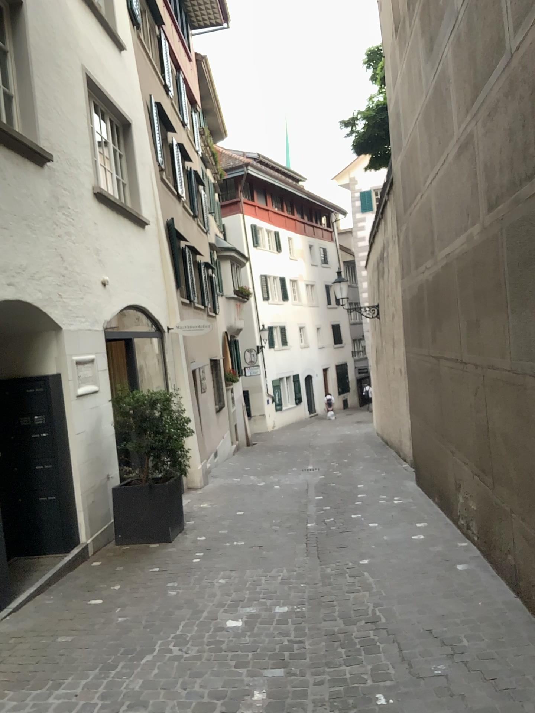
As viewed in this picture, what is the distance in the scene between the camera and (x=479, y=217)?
3787 millimetres

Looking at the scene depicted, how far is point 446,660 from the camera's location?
10.2ft

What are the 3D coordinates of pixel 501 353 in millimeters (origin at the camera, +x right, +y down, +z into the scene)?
(1400, -4, 3602)

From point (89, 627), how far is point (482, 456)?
116 inches

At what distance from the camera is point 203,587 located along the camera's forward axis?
4.62 metres

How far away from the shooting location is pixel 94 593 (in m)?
4.68

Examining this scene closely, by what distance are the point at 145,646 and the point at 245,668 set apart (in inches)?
28.5

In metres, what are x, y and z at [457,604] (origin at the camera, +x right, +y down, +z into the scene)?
(1.18, 1.57, 3.77)

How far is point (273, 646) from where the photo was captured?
3.50 metres

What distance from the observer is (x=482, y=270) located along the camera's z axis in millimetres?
3822

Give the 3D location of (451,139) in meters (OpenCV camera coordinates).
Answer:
(1.35, -1.59, 4.42)

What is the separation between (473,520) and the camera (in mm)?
4668

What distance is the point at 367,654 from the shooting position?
129 inches

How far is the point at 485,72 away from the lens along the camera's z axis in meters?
3.61
